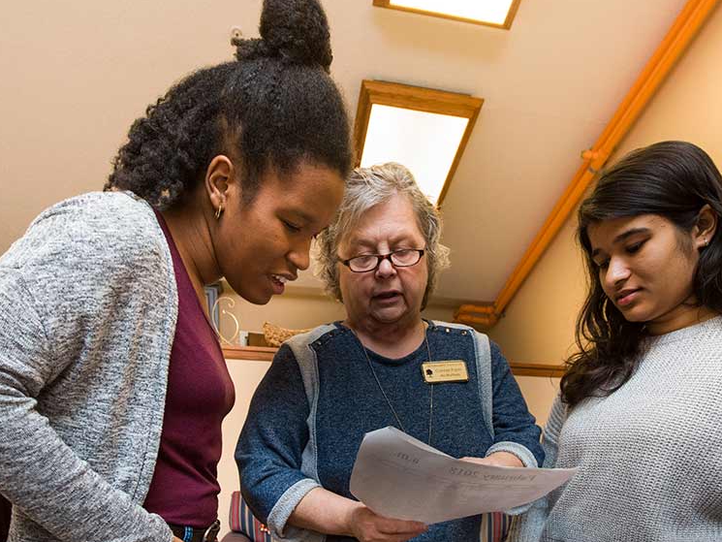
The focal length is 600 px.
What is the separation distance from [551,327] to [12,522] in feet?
9.11

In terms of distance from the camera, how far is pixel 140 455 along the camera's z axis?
0.68 meters

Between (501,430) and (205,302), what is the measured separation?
657 millimetres

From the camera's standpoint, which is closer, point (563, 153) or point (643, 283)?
point (643, 283)

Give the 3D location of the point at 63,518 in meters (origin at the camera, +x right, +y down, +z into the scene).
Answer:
(-0.30, 0.25, 0.61)

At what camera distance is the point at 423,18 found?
218 centimetres

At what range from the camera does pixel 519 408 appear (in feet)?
4.01

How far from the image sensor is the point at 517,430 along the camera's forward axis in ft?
3.89

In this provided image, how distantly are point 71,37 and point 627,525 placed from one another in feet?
7.37

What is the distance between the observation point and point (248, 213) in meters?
0.82

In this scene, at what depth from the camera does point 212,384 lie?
2.52ft

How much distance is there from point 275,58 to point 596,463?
88cm

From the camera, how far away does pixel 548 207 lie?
116 inches

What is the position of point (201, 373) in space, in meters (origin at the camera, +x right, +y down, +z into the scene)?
(-0.20, 0.13, 0.76)

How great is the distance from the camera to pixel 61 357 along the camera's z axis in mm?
623

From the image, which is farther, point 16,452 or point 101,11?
point 101,11

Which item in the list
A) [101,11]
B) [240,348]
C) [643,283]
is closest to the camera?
[643,283]

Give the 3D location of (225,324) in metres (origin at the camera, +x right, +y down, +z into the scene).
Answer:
(-0.80, 0.31, 3.54)

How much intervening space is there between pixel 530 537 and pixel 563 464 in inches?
6.0

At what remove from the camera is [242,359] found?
2.63 m

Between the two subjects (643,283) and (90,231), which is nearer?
(90,231)

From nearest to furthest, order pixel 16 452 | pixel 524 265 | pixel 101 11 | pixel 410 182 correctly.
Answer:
1. pixel 16 452
2. pixel 410 182
3. pixel 101 11
4. pixel 524 265

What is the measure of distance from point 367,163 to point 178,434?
2.04m
